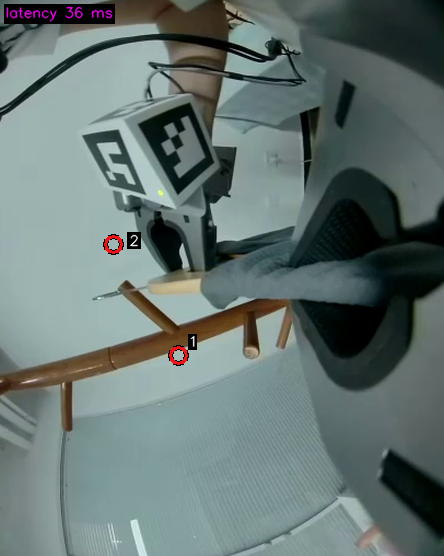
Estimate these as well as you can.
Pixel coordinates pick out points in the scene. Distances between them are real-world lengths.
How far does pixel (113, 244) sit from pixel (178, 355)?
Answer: approximately 682 mm
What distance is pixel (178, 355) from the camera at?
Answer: approximately 876 mm
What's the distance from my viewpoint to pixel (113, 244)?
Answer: approximately 583 mm
